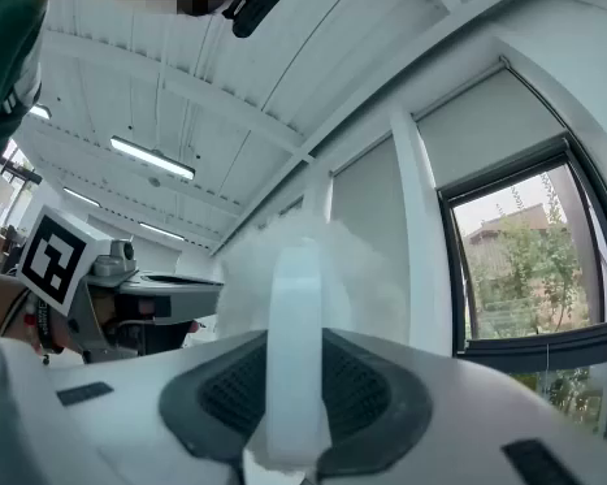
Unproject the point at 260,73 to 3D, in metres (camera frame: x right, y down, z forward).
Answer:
(-0.323, -1.266, 1.154)

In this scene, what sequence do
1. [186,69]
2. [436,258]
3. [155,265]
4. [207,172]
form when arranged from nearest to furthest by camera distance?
[436,258] < [186,69] < [207,172] < [155,265]

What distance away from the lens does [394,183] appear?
1075 millimetres

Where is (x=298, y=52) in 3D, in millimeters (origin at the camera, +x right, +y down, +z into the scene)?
(-31, -1288, 992)

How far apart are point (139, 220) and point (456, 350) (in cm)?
545.1

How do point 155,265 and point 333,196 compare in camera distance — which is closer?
point 333,196

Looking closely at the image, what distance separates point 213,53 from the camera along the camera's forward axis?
990 mm

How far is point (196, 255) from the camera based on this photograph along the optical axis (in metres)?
5.454

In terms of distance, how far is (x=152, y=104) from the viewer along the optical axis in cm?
135.4

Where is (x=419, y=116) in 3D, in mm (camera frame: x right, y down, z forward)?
(742, -785, 995)

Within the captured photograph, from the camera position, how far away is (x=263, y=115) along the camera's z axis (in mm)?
1475

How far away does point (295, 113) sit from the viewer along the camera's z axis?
4.844 feet

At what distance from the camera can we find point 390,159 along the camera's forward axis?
1141 mm

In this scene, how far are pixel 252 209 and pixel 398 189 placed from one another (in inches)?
87.01

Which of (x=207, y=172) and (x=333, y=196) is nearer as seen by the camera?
(x=333, y=196)

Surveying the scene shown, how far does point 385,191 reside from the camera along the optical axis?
1120 millimetres

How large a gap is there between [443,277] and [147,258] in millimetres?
6594

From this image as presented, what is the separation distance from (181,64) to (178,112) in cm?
52.5

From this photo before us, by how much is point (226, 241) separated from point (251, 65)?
3.510 meters

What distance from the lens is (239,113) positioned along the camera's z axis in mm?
1362

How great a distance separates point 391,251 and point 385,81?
1.059m

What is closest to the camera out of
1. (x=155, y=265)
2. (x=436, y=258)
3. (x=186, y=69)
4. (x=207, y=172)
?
(x=436, y=258)
